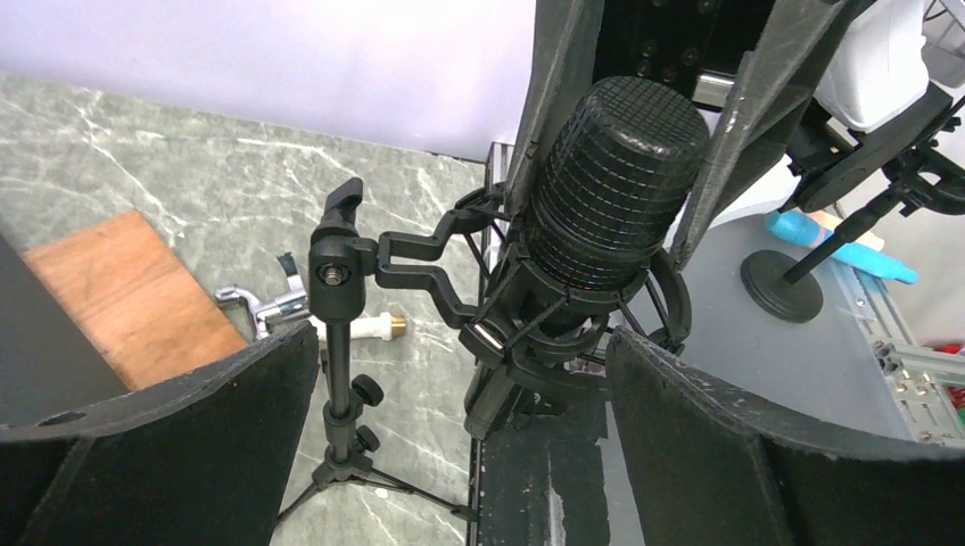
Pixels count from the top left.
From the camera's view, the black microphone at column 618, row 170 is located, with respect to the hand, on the right.
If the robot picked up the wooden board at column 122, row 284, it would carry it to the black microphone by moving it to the right in the frame.
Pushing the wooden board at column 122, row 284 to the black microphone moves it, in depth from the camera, closer
